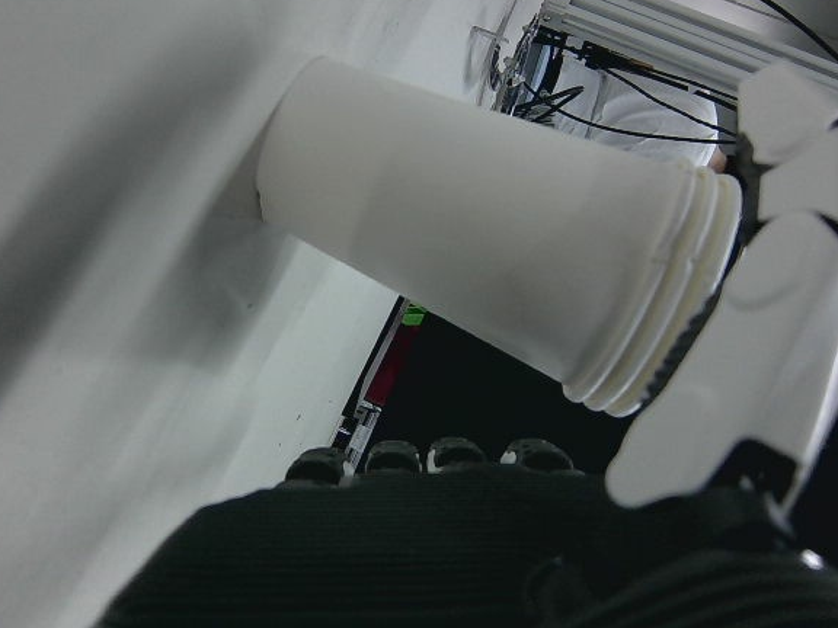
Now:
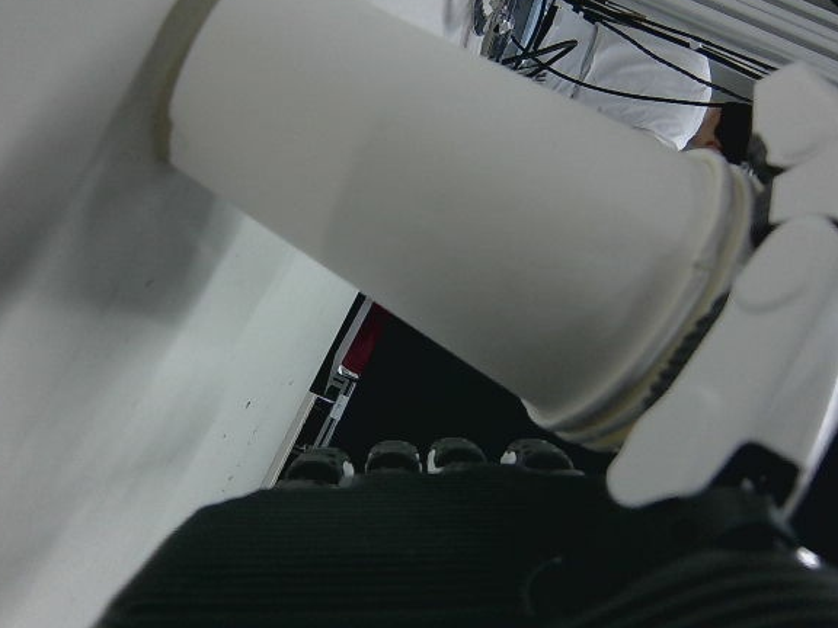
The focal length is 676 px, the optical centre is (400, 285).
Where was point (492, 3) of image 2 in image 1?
[505, 61]
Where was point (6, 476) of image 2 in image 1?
[151, 452]
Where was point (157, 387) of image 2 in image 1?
[242, 393]
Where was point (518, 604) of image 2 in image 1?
on the gripper
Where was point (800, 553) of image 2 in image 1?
on the gripper
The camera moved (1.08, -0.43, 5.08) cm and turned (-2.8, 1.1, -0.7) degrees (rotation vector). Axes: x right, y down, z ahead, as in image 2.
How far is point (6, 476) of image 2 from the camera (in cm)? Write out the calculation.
Match in image 1: (151, 452)
Lens distortion: small
Corrected for the turn = (151, 452) rotated by (2.8, -1.1, 0.7) degrees = (137, 415)
Parallax in x = 137 - 6 = 131 px
Pixels from centre = 137 - 400 = -263 px
Depth = (focal length * move right - pixels from centre * move ahead) / parallax = (676 * 1.08 - (-263) * 5.08) / 131 = (730.08 - (-1336.04)) / 131 = 2066.12 / 131 = 15.8 cm
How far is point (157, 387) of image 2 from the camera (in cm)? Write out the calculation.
Match in image 1: (242, 393)
Lens distortion: small
Corrected for the turn = (242, 393) rotated by (2.8, -1.1, 0.7) degrees = (228, 358)
Parallax in x = 228 - 157 = 71 px
Pixels from centre = 228 - 400 = -172 px
Depth = (focal length * move right - pixels from centre * move ahead) / parallax = (676 * 1.08 - (-172) * 5.08) / 71 = (730.08 - (-873.76)) / 71 = 1603.84 / 71 = 22.6 cm
